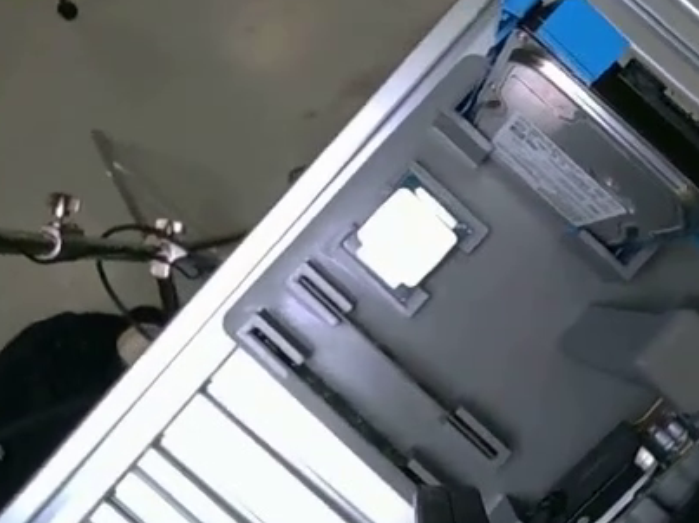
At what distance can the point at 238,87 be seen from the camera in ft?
4.108

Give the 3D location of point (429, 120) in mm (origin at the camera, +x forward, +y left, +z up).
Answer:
(372, -44, 78)

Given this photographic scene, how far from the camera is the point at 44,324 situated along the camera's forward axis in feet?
3.743

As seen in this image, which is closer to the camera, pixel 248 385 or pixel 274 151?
pixel 248 385

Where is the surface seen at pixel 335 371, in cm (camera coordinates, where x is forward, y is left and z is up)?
(37.1, 0.7, -5.9)

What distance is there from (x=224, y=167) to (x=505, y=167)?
950mm

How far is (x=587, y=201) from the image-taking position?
0.982 feet

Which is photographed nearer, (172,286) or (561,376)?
(561,376)

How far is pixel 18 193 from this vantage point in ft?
4.150

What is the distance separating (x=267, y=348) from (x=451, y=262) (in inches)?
4.24

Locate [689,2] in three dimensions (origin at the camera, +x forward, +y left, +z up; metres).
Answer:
(0.375, -0.195, 0.149)

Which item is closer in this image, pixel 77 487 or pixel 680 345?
pixel 680 345

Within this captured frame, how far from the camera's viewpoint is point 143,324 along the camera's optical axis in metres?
1.064

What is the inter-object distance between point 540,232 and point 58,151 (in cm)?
111.3

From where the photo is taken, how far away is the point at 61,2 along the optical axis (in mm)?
1264

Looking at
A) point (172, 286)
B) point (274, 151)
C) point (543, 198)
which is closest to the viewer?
point (543, 198)

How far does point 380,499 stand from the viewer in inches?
14.78

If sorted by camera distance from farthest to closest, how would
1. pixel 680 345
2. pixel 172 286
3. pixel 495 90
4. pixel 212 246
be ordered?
pixel 172 286, pixel 212 246, pixel 495 90, pixel 680 345

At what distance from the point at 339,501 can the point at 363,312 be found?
10.6cm

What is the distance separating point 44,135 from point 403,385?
1113 millimetres

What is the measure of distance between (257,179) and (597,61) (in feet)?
3.457

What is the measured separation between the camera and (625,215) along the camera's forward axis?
275 mm

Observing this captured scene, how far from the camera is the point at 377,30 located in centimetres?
124.1
